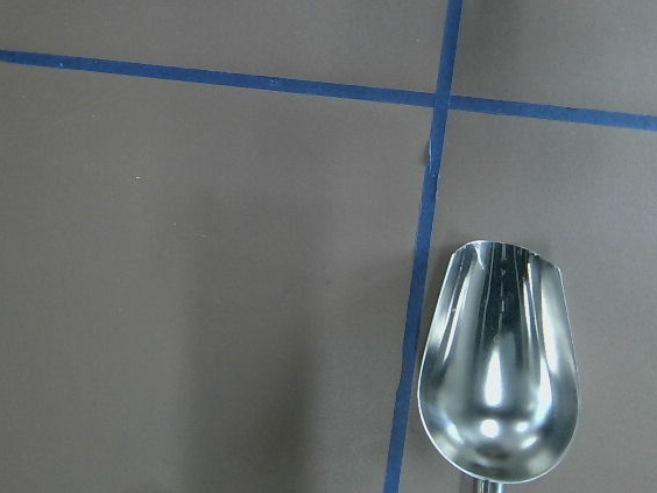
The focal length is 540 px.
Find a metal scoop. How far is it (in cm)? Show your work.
Location: (497, 378)
Edge pixels: (419, 366), (577, 366)
Size in pixels = 577 − 419 = 158 px
Real size ≈ 10.0 cm
Depth = focal length × real size / size in pixels = 540 × 10.0 / 158 = 34.2 cm
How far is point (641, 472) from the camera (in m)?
0.357
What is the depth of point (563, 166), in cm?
37.1
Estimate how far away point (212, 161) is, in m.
0.397
